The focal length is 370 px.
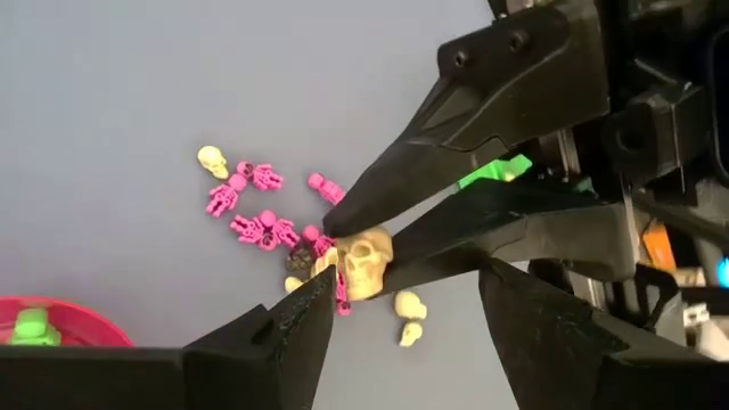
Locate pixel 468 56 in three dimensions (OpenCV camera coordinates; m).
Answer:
(0.033, -0.050, 0.119)

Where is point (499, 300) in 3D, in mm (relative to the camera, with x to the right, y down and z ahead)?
(33, 23, 92)

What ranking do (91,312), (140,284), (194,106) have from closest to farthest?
(91,312)
(140,284)
(194,106)

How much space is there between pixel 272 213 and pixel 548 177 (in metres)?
0.199

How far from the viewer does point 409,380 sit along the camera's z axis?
0.331 metres

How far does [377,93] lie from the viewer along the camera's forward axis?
0.367 m

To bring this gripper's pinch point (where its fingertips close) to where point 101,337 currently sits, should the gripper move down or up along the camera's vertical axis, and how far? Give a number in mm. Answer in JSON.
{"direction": "down", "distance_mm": 50}

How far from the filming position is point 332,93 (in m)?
0.335

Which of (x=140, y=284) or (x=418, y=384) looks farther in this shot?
(x=418, y=384)

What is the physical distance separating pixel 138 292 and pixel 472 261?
0.212 metres

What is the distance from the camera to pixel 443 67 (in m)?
0.131

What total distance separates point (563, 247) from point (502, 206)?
0.86 inches

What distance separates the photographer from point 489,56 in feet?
0.367

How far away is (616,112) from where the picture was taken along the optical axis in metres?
0.106

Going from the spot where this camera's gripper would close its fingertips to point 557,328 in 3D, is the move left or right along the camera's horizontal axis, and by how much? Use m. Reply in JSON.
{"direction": "right", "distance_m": 0.025}

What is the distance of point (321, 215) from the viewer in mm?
308

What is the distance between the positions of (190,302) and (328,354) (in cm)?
11.2

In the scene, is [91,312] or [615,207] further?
[91,312]

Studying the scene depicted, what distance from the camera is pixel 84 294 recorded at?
212 mm

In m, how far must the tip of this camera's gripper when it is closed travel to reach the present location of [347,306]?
0.200

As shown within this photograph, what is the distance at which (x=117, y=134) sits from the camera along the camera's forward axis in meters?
0.234

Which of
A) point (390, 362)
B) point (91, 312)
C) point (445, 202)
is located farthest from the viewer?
point (390, 362)

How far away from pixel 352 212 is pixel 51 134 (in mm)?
219

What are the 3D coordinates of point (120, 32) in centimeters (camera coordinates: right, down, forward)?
(-16.6, -11.8, 24.4)

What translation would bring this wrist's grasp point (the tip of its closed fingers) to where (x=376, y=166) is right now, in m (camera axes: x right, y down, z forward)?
(-0.008, -0.032, 0.002)

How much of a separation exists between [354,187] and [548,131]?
0.185 ft
